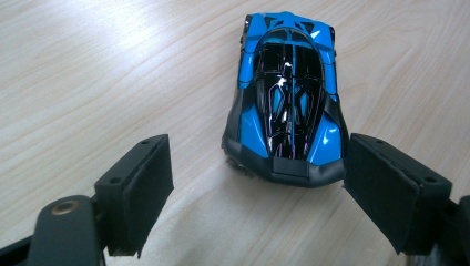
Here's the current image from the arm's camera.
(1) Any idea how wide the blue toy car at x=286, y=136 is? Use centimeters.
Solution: About 6.0 cm, judging by the image.
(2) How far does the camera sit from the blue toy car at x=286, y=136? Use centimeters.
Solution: Its depth is about 12.5 cm.
